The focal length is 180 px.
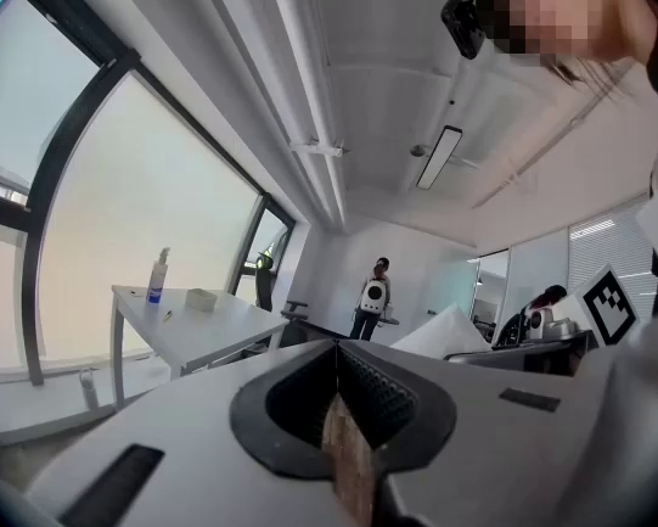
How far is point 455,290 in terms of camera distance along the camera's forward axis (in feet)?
10.137

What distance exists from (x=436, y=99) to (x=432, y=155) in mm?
690

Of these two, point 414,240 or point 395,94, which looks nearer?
point 395,94

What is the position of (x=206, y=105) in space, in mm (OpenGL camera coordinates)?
(-688, 850, -693)

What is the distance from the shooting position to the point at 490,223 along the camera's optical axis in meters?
2.756

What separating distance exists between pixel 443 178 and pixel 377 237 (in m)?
1.702

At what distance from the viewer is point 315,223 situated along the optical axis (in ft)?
9.508

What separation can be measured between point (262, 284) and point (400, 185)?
322.7 cm

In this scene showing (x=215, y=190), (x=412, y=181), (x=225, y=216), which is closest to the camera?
(x=215, y=190)

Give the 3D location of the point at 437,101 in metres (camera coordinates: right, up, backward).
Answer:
(1.219, 1.838, -1.437)

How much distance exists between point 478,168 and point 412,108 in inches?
46.49

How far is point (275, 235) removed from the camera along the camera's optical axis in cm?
268.2

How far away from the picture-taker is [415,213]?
3.408 meters

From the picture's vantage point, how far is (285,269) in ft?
8.787

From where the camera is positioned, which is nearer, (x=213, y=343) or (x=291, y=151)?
(x=213, y=343)

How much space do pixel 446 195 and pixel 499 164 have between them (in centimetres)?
133.4

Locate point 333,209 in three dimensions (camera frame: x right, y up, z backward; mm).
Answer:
(65, 750, -2487)

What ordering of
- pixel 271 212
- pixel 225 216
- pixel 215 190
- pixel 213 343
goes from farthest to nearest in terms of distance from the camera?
pixel 271 212, pixel 225 216, pixel 215 190, pixel 213 343

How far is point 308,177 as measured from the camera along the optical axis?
1.817 m

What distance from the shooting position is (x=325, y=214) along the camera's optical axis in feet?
8.998

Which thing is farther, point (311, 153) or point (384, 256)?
point (384, 256)

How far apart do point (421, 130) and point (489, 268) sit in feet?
10.016

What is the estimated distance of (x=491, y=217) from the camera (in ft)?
8.973
